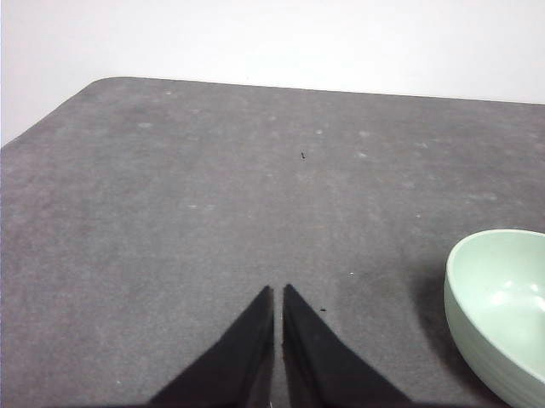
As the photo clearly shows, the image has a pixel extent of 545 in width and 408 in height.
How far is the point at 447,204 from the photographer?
409mm

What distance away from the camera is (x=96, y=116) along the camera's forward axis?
0.539 metres

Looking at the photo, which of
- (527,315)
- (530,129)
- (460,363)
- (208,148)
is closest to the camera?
(460,363)

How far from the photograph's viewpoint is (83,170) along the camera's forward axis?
40.9cm

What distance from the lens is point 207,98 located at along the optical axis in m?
0.638

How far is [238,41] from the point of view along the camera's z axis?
0.663 meters

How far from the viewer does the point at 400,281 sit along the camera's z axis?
304 mm

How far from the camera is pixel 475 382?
235 mm

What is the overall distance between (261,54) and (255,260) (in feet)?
1.566

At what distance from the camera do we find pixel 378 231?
357mm

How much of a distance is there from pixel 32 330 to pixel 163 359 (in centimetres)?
8.6

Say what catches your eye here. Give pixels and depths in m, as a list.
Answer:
- green bowl (502, 310): 0.272 m

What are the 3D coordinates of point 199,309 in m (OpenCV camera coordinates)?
(-0.054, 0.072, 0.264)

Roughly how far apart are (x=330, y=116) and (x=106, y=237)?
0.402 metres

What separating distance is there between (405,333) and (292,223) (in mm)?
138

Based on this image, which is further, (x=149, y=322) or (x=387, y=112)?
(x=387, y=112)

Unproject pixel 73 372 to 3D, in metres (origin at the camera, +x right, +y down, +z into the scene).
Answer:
(-0.116, 0.095, 0.219)

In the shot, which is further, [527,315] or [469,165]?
[469,165]
